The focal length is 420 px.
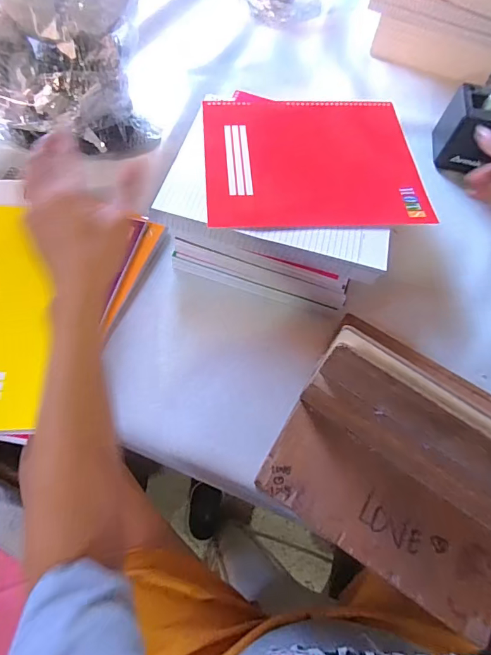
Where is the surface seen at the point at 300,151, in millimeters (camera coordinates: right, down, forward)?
(64, -213, 479)

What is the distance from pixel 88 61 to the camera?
0.460 metres

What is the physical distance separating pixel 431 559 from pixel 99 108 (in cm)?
59.4

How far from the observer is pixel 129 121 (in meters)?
0.542

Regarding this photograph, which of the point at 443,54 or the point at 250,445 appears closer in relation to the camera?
the point at 250,445

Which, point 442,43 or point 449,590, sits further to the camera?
point 442,43

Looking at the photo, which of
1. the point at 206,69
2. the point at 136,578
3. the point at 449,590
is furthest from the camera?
the point at 206,69

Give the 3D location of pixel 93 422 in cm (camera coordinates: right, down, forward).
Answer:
(-11.4, 6.6, 31.8)

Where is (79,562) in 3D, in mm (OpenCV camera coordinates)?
(-111, 149, 297)

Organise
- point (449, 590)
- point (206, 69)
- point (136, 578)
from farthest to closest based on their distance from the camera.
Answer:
point (206, 69)
point (136, 578)
point (449, 590)

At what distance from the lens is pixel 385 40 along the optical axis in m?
0.656

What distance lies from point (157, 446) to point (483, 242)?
0.463 m

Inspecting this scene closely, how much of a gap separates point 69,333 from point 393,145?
1.389 ft

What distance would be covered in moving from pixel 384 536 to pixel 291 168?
0.372m

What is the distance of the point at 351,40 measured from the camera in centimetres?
68.4

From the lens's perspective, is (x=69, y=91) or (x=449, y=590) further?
(x=69, y=91)

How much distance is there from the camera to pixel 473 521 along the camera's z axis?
403 millimetres

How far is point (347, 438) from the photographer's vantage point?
0.421 metres

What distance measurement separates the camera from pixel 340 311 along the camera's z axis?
1.556ft

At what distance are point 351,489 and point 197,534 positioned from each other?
808 millimetres

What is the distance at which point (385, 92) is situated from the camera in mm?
657

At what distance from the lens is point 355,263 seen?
1.402ft

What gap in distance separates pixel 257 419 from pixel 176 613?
194 millimetres
